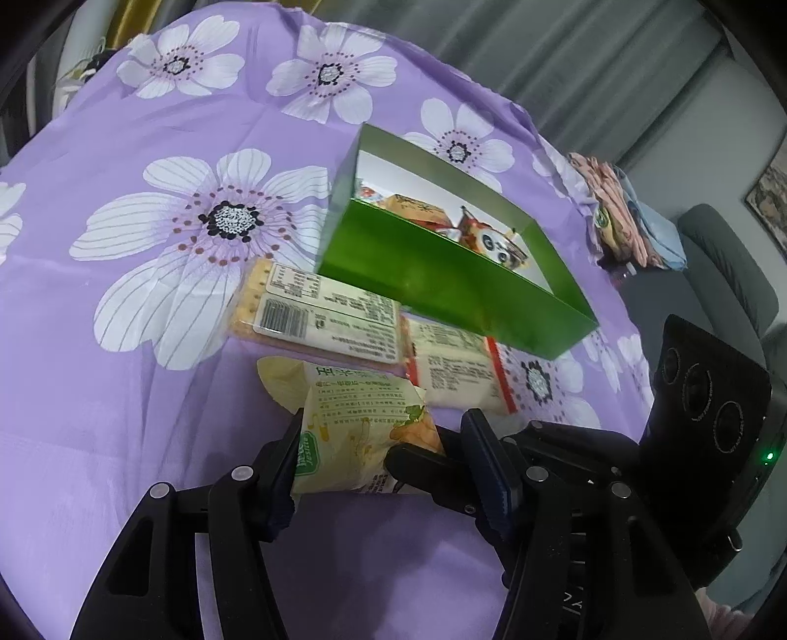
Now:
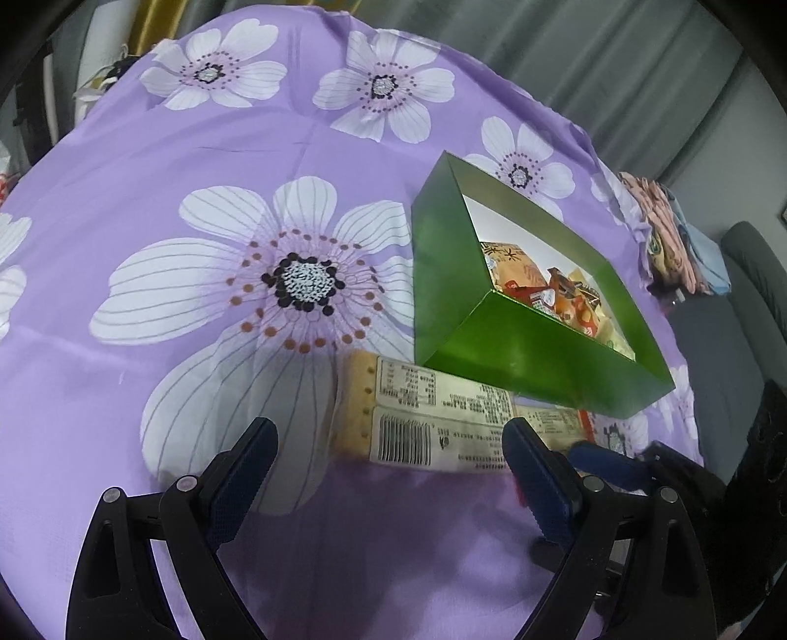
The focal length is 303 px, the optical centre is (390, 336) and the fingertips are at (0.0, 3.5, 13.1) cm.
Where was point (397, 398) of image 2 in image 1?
[284, 289]
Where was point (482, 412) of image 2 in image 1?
[362, 310]
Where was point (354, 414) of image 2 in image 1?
[247, 297]
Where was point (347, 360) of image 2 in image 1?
[252, 267]
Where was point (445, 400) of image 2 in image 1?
[327, 296]
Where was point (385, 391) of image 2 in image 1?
[275, 284]
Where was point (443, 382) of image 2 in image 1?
[328, 284]
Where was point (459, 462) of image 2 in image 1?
[332, 341]
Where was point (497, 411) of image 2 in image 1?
[379, 311]
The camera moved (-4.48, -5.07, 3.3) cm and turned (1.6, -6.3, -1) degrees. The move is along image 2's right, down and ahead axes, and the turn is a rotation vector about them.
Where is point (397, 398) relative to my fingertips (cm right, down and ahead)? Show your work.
In image 1: (284, 289)
Lens distortion: small
Corrected for the turn = (284, 289) rotated by (-1.6, 6.3, 1) degrees = (321, 297)
Parallax in y = 297 - 398 = -101 px
Pixels from centre = 297 - 336 = -39 px
Depth = (focal length × move down - pixels from centre × move ahead) / parallax = (303 × (-5.07) - (-39) × 3.3) / (-101) = (-1536.21 - (-128.7)) / (-101) = -1407.51 / (-101) = 13.9 cm
Right of the camera = (x - centre x) × depth / focal length = (397 - 390) × 13.9 / 303 = 0.3 cm
Down from the camera = (y - centre y) × depth / focal length = (398 - 336) × 13.9 / 303 = 2.8 cm
From the fingertips = (right, down, depth) - fingertips = (0.3, 2.8, 13.9) - (0.0, 3.5, 13.1) = (0.3, -0.7, 0.8) cm
Between the fingers? maybe
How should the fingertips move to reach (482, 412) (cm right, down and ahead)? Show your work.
In image 1: (362, 310)
Lens distortion: small
Corrected for the turn = (362, 310) rotated by (-1.6, 6.3, 1) degrees = (396, 318)
Parallax in y = 318 - 412 = -94 px
Pixels from centre = 318 - 336 = -18 px
Depth = (focal length × move down - pixels from centre × move ahead) / parallax = (303 × (-5.07) - (-18) × 3.3) / (-94) = (-1536.21 - (-59.4)) / (-94) = -1476.81 / (-94) = 15.7 cm
Right of the camera ≈ 5.0 cm
Down from the camera ≈ 4.2 cm
From the fingertips = (right, down, depth) - fingertips = (5.0, 4.2, 15.7) - (0.0, 3.5, 13.1) = (5.0, 0.7, 2.6) cm
Between the fingers? no
